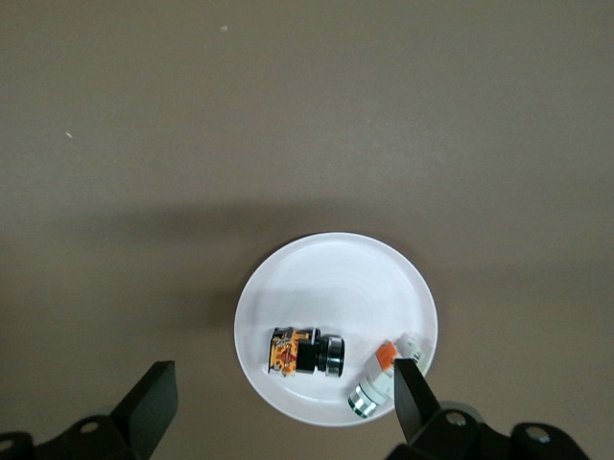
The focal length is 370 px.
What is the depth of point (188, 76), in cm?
32.6
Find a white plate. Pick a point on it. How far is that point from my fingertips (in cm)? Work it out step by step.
Where the fingertips would meet: at (284, 366), depth ≈ 16.4 cm
White plate: at (346, 285), depth ≈ 34.6 cm
Ahead = object depth − fingertip depth = 34.6 − 16.4 = 18.2 cm
Right of the fingertips ≈ 4.6 cm
Down from the fingertips ≈ -1.0 cm
Distance = √(ahead² + right² + down²) = √(18.2² + 4.6² + (-1.0)²) = 18.8 cm
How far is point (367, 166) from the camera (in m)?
0.336
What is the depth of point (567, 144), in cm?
33.5
